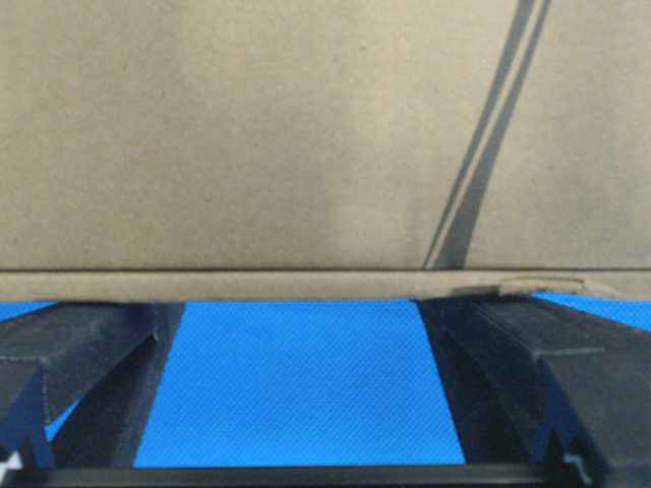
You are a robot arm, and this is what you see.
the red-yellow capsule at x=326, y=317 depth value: not in this picture
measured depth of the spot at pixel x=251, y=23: 10.7 centimeters
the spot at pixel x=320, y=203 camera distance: 9.5 centimeters
